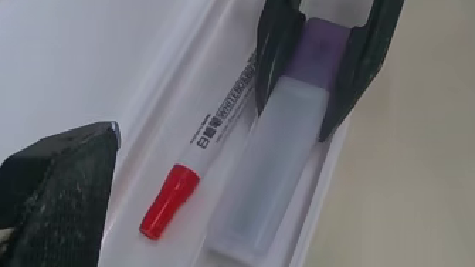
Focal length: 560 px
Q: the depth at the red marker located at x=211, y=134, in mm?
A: It's 253 mm away.
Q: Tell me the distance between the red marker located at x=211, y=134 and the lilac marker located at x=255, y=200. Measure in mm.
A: Approximately 42 mm.
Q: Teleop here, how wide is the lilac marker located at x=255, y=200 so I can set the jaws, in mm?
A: I'd say 27 mm.
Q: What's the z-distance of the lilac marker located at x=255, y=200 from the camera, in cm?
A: Looks like 23 cm.
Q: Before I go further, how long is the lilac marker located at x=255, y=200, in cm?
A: Estimated 11 cm.
